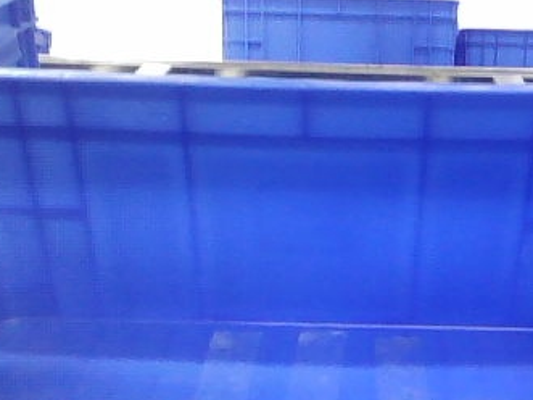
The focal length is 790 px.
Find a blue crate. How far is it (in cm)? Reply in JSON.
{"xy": [292, 28], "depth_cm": 123.0}
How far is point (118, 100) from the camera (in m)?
0.432
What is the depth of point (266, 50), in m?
1.243
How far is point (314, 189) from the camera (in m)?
0.454
